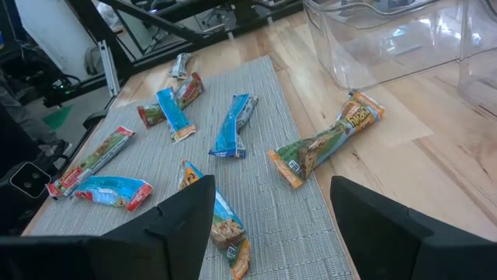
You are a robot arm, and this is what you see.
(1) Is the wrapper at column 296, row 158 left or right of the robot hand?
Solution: right
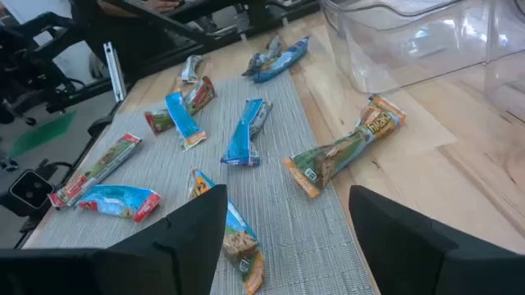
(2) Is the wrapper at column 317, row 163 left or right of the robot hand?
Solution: right
